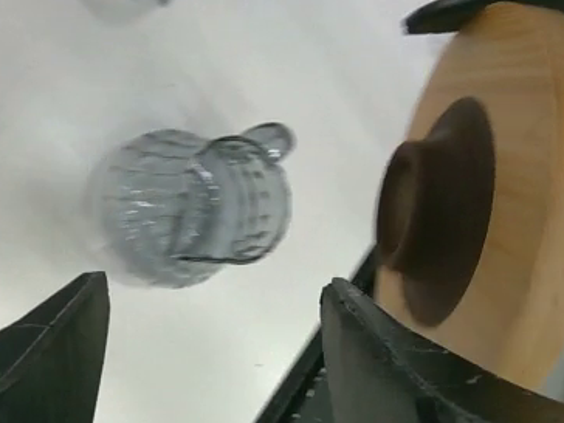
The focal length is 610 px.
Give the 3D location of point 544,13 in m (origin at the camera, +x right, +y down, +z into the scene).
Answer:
(0.062, -0.047, 0.151)

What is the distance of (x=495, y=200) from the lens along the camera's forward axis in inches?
5.51

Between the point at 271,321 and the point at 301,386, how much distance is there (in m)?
0.063

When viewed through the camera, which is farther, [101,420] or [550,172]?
[101,420]

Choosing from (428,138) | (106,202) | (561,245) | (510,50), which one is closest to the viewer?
(561,245)

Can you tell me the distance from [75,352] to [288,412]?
1.325ft

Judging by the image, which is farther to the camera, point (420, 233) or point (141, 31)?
point (141, 31)

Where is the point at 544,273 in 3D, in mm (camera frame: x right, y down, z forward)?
(53, 13, 129)

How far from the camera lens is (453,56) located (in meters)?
0.176

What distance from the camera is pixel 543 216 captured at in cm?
12.9

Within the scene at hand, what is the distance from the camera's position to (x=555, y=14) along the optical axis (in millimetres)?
151

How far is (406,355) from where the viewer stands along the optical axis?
97 mm

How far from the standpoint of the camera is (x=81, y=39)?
39.8cm

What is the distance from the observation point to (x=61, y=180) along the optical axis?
15.05 inches

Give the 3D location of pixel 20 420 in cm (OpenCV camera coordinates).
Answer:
(-3.7, 3.0, 8.2)

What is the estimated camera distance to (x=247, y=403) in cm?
46.5

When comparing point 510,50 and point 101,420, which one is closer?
point 510,50

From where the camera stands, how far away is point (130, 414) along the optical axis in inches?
15.85

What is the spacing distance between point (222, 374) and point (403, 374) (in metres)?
0.382

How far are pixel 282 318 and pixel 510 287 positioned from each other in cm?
36.9

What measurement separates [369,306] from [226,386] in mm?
355

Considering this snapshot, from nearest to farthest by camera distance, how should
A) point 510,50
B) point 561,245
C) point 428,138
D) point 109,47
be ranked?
point 561,245 → point 510,50 → point 428,138 → point 109,47
